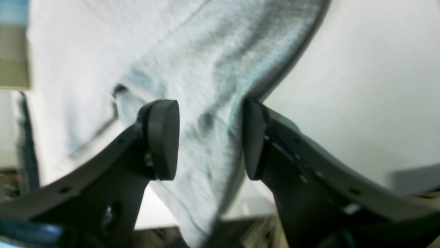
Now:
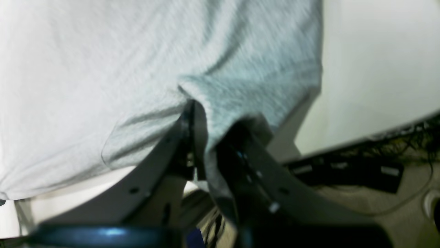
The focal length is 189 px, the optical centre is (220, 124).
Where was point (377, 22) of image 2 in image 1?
out of view
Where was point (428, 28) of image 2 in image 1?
out of view
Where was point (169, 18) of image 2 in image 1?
out of view
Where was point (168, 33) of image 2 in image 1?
out of view
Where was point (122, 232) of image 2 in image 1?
on the gripper
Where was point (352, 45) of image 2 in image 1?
out of view
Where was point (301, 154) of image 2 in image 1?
[410, 166]
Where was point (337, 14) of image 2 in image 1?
out of view
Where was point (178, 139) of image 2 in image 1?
on the gripper
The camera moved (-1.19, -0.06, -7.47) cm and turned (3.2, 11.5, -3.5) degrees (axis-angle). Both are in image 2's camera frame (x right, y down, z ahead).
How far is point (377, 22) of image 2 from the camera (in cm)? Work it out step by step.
Same point in image 1: out of view, so can't triangulate
Depth ≈ 13.9 cm
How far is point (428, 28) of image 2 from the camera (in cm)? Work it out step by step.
Same point in image 1: out of view, so can't triangulate
Depth ≈ 12.8 cm
